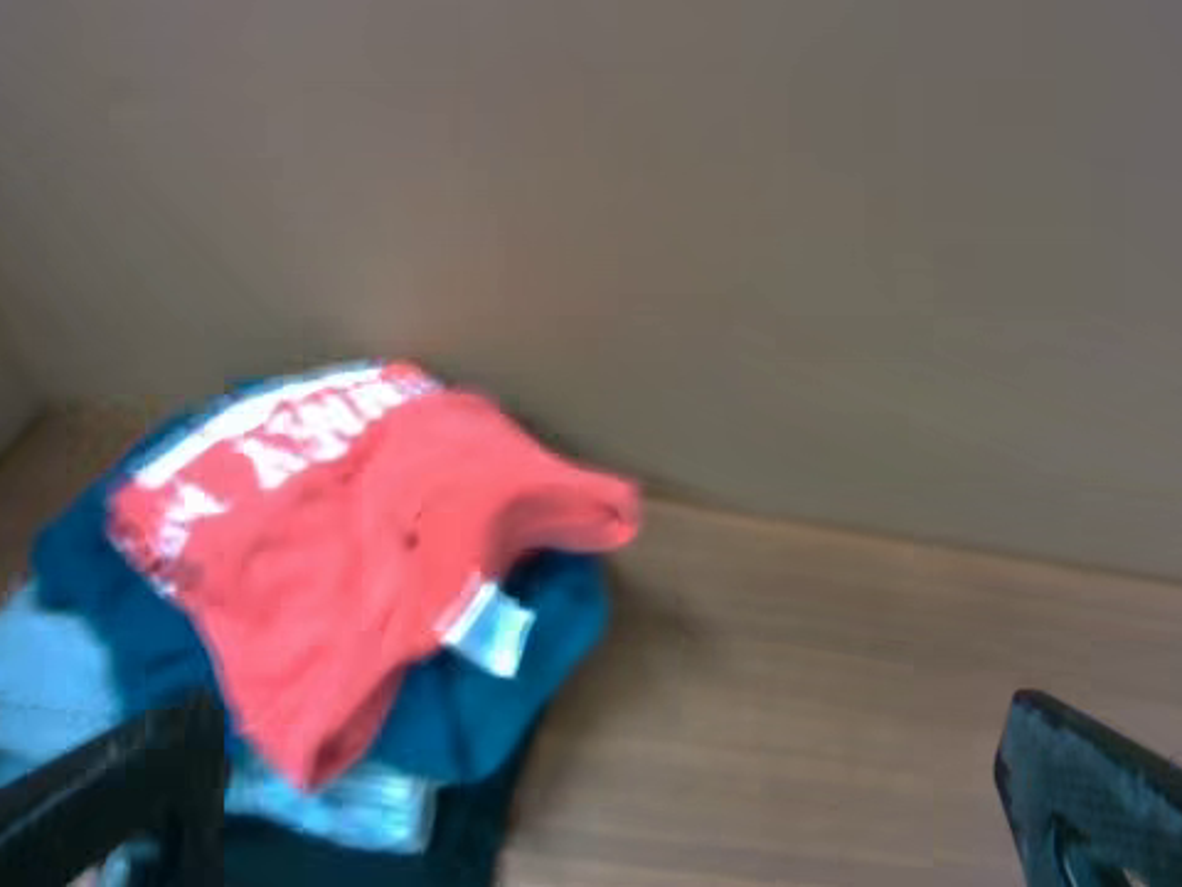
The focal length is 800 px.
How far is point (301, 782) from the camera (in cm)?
34.6
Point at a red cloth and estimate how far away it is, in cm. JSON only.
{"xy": [358, 494], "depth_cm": 40.1}
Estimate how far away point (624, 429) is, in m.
0.534
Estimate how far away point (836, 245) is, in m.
0.404
